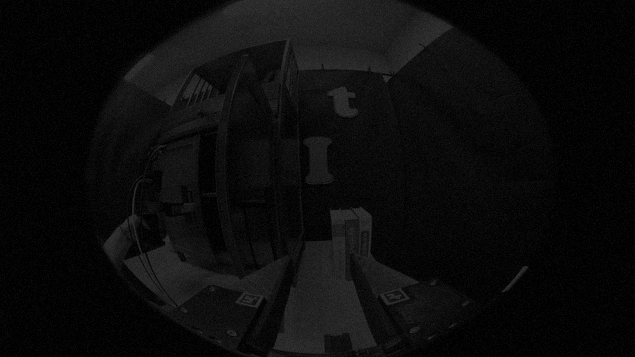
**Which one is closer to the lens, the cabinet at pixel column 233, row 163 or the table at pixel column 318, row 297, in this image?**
cabinet

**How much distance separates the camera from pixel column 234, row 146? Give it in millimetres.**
147

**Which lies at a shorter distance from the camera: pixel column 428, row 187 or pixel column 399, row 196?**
pixel column 428, row 187

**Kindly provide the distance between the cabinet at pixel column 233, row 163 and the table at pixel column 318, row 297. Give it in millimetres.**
521

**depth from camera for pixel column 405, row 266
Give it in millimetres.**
872

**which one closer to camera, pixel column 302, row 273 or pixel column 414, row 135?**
pixel column 302, row 273

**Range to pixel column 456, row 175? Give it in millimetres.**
593

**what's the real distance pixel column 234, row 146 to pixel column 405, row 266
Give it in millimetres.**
1253

